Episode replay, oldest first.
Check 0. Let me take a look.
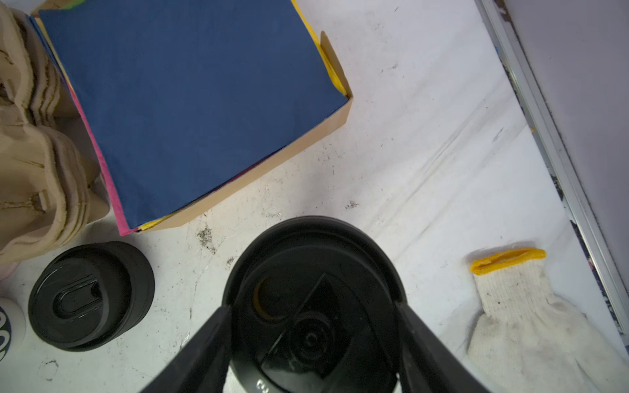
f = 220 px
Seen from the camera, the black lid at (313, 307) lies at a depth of 0.089 m.
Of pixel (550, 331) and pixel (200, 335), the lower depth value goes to pixel (200, 335).
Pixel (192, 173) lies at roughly 0.183 m from the camera.
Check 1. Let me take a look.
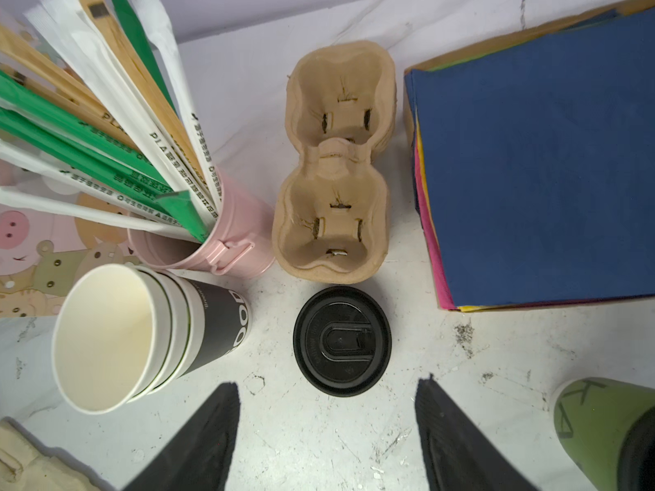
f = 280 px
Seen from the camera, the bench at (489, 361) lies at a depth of 0.248 m.
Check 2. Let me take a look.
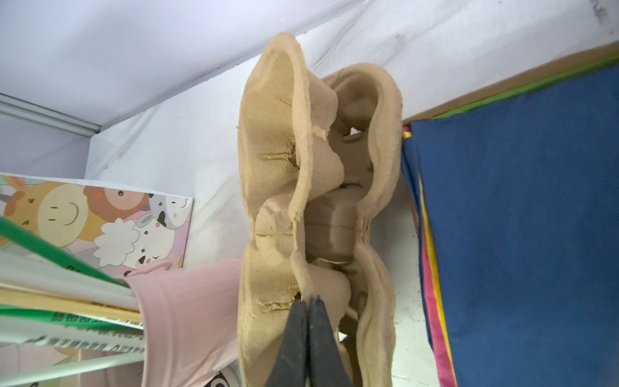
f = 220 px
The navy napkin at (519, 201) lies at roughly 0.104 m from the camera.
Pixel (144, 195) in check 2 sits 0.255 m from the camera.
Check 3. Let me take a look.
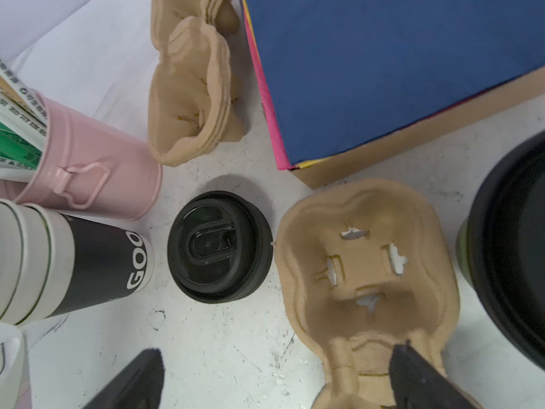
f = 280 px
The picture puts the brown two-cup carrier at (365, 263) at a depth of 0.215 m.
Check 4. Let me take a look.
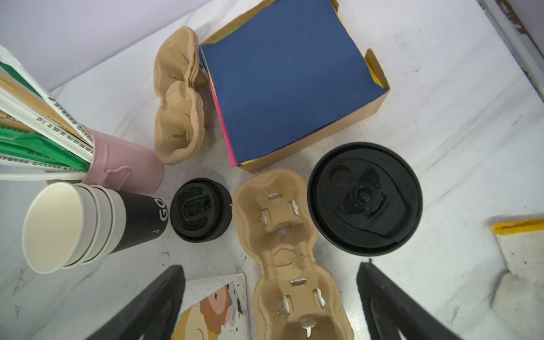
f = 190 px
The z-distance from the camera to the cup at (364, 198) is 0.149 m.
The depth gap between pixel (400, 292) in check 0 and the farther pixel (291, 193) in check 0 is 0.135 m.
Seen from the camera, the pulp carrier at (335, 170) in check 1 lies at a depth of 0.254 m.
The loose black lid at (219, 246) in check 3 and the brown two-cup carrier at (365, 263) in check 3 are 0.117 m apart.
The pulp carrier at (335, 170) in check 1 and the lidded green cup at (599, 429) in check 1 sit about 0.243 m from each other.
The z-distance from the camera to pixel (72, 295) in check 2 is 0.118 m.
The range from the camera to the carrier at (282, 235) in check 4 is 0.271 m.
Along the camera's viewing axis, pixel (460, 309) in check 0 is 0.219 m out.
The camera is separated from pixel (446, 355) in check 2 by 0.110 m.
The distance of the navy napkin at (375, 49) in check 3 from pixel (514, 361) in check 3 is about 0.207 m.
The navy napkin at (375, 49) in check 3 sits 0.184 m from the camera.
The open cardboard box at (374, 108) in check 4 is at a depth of 0.258 m.
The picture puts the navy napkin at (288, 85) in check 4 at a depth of 0.261 m.
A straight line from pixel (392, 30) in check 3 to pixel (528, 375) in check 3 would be 0.221 m long.
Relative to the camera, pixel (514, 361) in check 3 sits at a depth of 0.174 m.
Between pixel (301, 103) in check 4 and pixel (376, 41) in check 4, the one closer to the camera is pixel (301, 103) in check 4.
